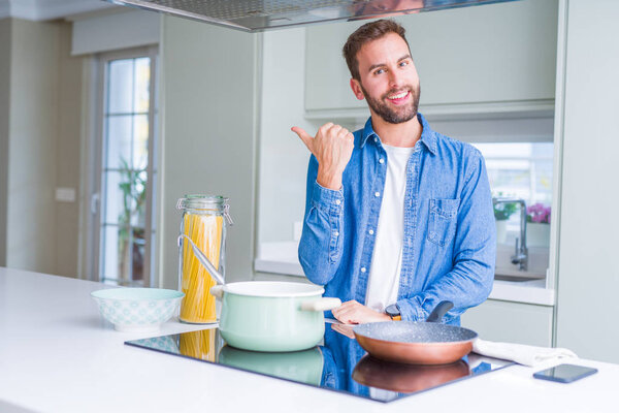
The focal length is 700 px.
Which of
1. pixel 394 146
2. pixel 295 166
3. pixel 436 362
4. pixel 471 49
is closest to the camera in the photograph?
pixel 436 362

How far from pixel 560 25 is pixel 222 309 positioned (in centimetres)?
186

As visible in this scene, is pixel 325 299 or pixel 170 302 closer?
pixel 325 299

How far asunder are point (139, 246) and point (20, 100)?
1403mm

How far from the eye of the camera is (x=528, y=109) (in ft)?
9.10

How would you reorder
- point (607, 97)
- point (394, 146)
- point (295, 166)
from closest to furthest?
point (394, 146)
point (607, 97)
point (295, 166)

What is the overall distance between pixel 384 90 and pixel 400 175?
0.71ft

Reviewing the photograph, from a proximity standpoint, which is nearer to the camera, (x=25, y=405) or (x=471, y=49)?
(x=25, y=405)

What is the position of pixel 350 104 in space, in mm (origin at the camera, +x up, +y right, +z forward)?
(475, 190, 3270)

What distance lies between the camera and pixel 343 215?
163 cm

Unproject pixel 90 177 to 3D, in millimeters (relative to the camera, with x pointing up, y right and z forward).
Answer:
(216, -1608, 5133)

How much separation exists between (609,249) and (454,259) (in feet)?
3.32

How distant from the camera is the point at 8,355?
1.17 meters

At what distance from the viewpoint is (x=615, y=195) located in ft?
7.92

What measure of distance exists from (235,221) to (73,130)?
8.01ft

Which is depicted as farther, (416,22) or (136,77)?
(136,77)

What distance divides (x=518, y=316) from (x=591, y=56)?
0.96 meters

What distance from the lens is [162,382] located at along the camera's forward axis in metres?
0.99

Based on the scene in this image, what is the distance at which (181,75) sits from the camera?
3.55 m

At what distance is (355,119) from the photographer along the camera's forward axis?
11.5ft

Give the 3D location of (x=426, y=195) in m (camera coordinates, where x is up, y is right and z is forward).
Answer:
(0.03, 0.28, 1.69)

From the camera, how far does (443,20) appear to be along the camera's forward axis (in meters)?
2.97

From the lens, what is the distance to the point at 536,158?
10.3 feet
